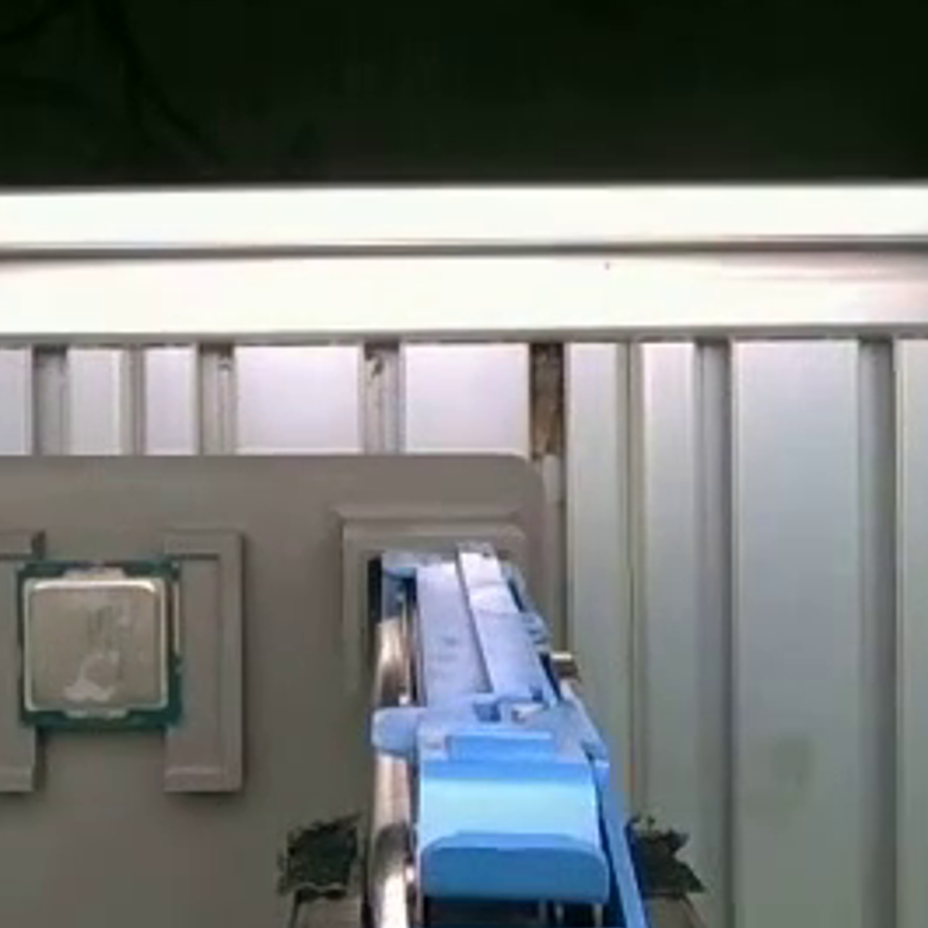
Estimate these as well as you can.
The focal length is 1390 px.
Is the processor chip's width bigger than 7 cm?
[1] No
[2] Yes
1
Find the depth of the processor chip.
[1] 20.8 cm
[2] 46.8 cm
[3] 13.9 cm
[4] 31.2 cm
4
